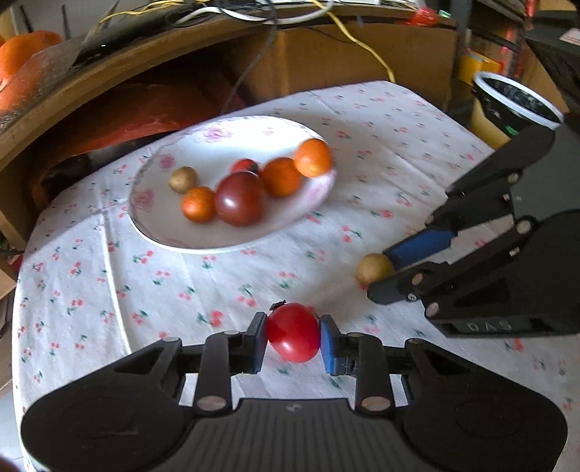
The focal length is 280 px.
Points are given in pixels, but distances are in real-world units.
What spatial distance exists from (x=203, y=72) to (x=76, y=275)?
420 mm

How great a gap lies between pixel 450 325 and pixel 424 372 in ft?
0.158

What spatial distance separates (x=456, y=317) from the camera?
0.094m

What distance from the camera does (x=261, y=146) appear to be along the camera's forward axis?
0.286m

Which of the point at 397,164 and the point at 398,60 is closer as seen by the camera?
the point at 397,164

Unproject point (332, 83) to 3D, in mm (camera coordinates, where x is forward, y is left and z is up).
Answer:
(377, -64, 234)

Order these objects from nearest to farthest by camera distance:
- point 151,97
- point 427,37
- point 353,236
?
point 353,236 < point 151,97 < point 427,37

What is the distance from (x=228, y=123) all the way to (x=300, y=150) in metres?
0.121

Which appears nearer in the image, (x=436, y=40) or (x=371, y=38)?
(x=371, y=38)

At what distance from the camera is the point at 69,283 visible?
0.641ft

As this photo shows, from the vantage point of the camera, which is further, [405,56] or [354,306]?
[405,56]

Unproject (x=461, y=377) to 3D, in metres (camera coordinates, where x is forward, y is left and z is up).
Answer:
(0.060, -0.049, -0.039)

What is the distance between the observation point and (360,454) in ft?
0.133

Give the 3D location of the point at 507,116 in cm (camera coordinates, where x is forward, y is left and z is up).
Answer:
(41.3, -45.3, 26.2)

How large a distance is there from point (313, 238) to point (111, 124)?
0.302m

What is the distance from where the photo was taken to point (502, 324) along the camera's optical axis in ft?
0.245

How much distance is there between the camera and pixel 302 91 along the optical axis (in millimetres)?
366

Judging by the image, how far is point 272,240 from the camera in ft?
0.720

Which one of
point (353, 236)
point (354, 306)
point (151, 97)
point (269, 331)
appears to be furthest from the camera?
point (151, 97)

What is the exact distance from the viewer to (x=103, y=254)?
0.216m

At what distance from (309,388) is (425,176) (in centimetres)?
22.6

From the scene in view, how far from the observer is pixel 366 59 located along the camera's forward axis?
1.210ft

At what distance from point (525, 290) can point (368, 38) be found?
0.428m
